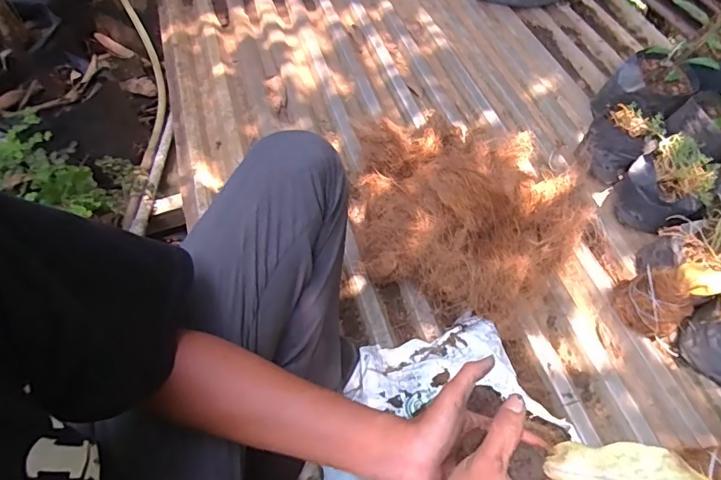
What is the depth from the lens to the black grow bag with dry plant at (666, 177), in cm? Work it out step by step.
Edges: (621, 223), (699, 147)
True size across the view ≈ 21.1 cm
Size in pixels = √((699 − 621)² + (223 − 147)²) = 109 px
Focal length ≈ 450 px
Depth = focal length × true size / size in pixels = 450 × 21.1 / 109 = 87.1 cm
